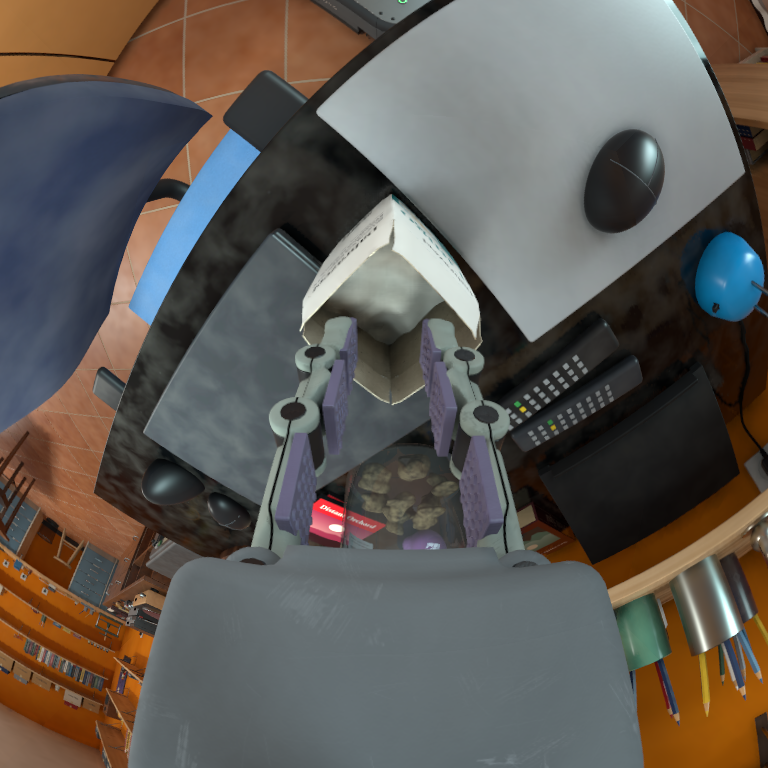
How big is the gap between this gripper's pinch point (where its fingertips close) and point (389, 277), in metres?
0.101

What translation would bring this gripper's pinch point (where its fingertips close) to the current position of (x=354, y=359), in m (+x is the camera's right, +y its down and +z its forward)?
(-0.015, -0.001, 0.005)

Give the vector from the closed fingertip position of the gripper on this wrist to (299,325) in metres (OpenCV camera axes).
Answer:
(-0.079, -0.044, 0.162)

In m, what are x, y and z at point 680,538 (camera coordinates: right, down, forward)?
(0.535, 0.279, 0.412)

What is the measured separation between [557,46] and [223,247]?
1.091ft

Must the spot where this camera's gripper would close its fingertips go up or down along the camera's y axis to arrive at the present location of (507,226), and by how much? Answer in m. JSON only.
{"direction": "up", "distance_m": 0.113}

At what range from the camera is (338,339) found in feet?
0.428

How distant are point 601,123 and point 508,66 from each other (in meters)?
0.085

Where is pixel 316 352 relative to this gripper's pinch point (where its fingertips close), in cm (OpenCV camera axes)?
(-2.6, -0.2, -1.8)

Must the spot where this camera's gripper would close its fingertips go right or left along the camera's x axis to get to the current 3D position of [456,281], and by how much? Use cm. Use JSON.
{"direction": "right", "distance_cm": 3.7}

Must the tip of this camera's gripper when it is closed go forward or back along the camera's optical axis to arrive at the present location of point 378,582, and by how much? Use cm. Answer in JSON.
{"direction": "back", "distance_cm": 9.3}

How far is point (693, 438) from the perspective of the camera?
1.166ft

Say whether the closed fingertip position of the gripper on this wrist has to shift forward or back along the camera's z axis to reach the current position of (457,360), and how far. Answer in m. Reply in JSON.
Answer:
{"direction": "back", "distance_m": 0.020}

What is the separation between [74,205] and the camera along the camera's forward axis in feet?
0.643

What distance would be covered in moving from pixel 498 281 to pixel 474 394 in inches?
7.42

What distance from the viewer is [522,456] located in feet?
1.485

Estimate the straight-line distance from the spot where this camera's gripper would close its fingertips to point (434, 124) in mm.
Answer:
183

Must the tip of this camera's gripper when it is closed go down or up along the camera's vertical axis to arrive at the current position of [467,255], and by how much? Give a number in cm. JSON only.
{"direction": "up", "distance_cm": 9.2}

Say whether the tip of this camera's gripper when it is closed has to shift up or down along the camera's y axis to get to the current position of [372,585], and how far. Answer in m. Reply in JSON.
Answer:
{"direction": "down", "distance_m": 0.039}

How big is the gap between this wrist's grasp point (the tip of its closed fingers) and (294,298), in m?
0.178
